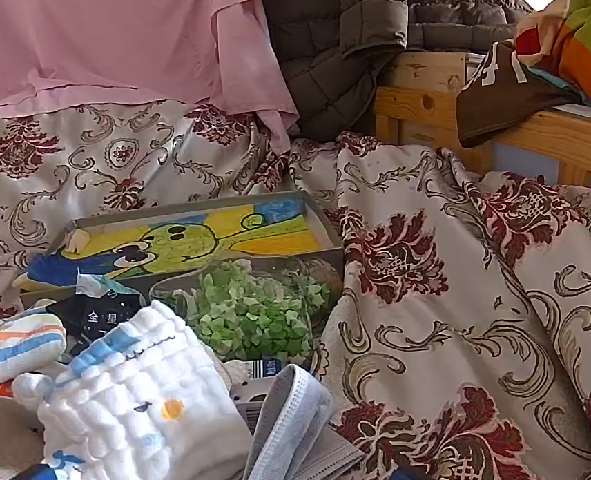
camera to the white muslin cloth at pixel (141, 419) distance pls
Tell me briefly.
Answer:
Around 267 millimetres.
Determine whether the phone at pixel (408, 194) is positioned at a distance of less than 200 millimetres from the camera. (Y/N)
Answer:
I don't see the phone anywhere in the frame.
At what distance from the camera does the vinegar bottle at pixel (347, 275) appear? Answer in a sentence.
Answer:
I can't answer that: there isn't a vinegar bottle in the photo.
